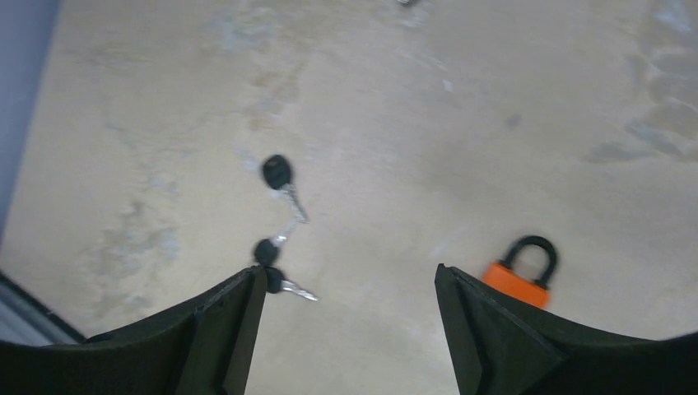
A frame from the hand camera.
Does the left side of the frame lie nearer to the padlock @ [500, 277] than the right side does? No
Exchanging the padlock @ [500, 277] with the key @ [277, 172], does the padlock @ [500, 277] travel toward the image's left or right side? Left
